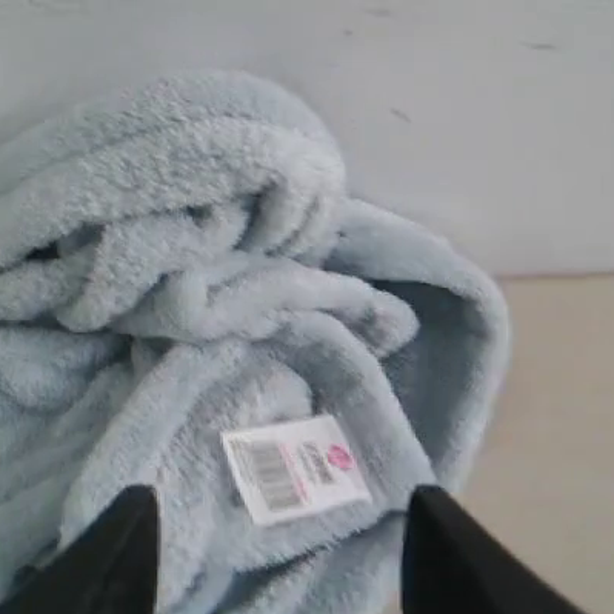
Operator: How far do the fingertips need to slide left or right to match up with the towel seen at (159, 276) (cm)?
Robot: left by 3.8 centimetres
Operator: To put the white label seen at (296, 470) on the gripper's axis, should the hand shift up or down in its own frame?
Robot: down
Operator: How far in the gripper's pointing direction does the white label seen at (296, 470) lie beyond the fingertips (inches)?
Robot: 3.9 inches
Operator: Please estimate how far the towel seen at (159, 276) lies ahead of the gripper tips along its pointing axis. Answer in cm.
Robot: 12.4 centimetres
